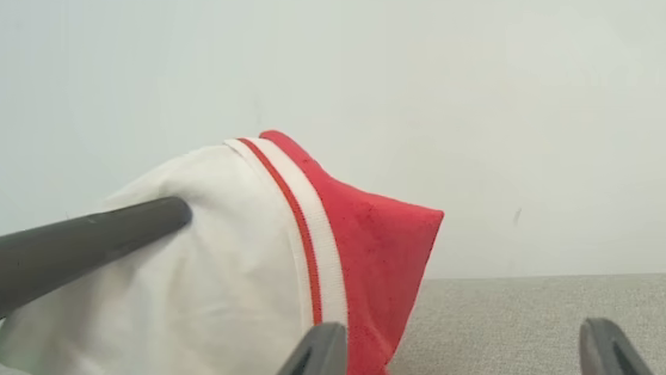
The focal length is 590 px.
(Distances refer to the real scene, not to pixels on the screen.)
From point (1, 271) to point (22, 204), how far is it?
2.581ft

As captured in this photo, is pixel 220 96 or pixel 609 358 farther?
pixel 220 96

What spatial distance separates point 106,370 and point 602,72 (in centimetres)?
49.3

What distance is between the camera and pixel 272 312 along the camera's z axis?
8.82 inches

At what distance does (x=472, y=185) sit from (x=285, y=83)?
227 mm

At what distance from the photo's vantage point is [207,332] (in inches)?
8.70

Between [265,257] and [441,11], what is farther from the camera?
[441,11]

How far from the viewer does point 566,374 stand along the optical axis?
286mm

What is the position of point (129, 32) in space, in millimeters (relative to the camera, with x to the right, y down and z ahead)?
(-214, -162, 766)

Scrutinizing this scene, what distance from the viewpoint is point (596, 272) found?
1.896 ft

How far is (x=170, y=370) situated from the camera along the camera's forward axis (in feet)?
0.704

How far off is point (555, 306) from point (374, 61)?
353mm

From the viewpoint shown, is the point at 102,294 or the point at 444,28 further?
the point at 444,28

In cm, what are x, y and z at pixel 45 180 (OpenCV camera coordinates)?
(-36.0, 0.0, 87.9)

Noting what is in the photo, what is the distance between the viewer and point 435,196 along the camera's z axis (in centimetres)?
64.0

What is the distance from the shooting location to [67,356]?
221 mm

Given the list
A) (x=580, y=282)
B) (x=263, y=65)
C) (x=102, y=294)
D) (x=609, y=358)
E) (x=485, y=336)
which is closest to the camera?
(x=609, y=358)

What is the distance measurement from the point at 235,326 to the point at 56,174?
0.719 m

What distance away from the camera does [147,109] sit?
2.564ft

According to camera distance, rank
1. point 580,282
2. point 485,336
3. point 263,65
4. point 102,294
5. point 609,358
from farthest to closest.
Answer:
point 263,65 → point 580,282 → point 485,336 → point 102,294 → point 609,358

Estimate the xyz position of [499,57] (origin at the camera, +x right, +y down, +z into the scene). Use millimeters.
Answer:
(160, -126, 584)

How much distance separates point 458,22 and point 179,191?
1.412ft

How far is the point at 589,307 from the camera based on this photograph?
35.9cm
